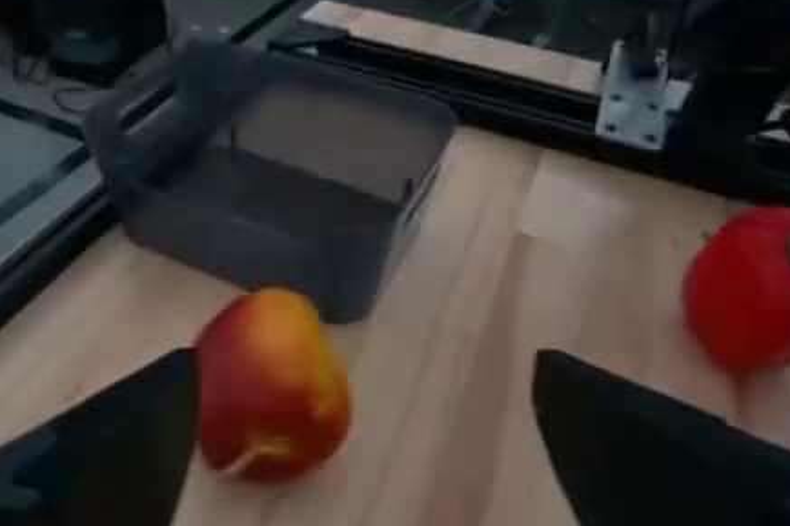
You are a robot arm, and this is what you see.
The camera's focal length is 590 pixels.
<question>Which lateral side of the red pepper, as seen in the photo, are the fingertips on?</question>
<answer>Left.</answer>
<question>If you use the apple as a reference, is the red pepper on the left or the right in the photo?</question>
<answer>Right.</answer>
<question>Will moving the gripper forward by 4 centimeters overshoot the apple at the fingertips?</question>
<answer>No.</answer>
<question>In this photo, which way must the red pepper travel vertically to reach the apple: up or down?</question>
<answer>Down.</answer>
